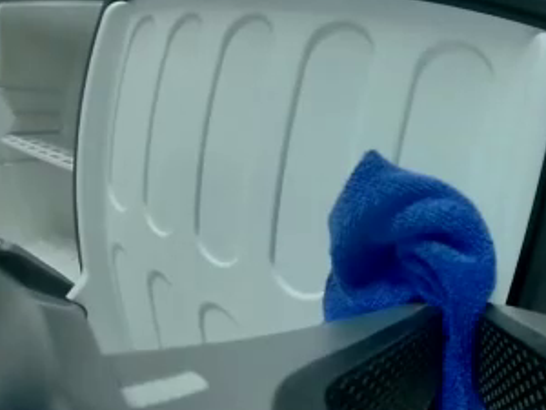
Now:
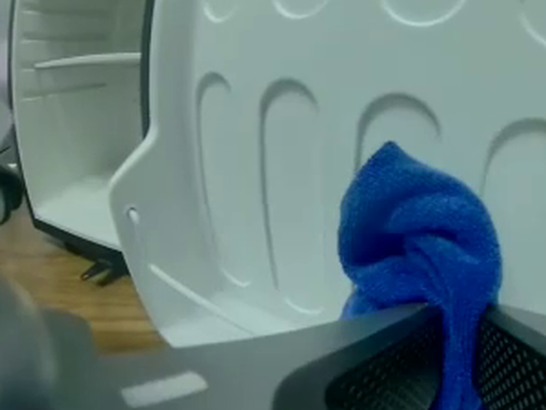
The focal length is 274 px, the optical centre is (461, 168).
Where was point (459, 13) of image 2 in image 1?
[241, 263]
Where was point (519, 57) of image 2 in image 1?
[278, 298]
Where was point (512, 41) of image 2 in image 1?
[272, 287]
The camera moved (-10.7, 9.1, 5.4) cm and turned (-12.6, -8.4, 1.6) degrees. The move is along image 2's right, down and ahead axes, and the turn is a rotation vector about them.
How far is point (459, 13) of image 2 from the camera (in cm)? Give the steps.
Match in image 1: (241, 263)
Lens distortion: too large to triangulate
Depth ≈ 10.5 cm
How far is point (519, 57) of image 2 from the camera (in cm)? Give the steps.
Match in image 1: (278, 298)
Lens distortion: too large to triangulate
Depth ≈ 10.7 cm
